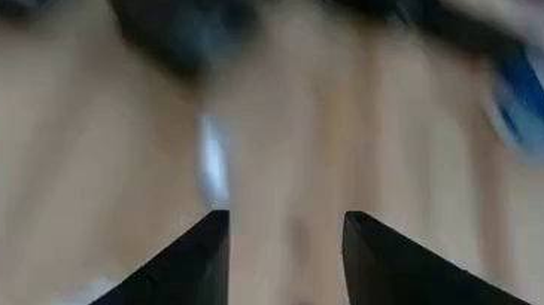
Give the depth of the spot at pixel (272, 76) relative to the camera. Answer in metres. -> 0.449m
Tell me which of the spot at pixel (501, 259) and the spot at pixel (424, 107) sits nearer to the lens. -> the spot at pixel (501, 259)
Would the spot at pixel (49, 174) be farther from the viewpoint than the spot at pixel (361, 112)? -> no
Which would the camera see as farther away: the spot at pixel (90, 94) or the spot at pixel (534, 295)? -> the spot at pixel (534, 295)
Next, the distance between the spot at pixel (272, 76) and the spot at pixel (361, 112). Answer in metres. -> 0.093m
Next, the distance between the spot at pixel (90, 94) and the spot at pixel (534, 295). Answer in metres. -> 0.409m
